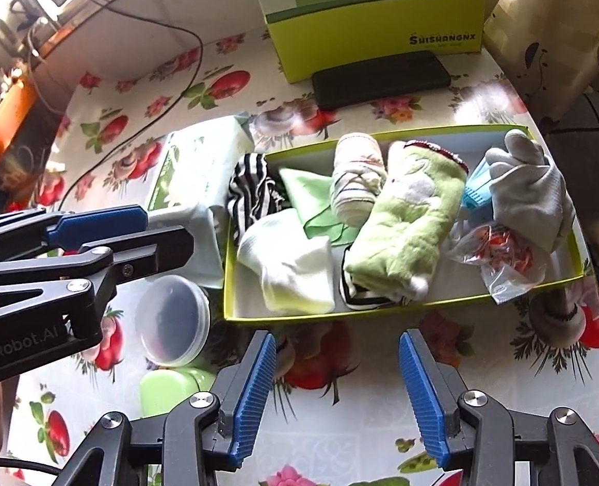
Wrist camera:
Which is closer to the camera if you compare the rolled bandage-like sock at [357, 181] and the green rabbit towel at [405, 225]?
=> It looks like the green rabbit towel is nearer.
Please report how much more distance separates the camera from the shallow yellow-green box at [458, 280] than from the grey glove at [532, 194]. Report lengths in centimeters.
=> Looks like 5.2 centimetres.
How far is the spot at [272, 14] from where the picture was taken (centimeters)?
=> Maybe 29.2 centimetres.
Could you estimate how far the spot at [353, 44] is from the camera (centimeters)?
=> 33.5 centimetres from the camera.
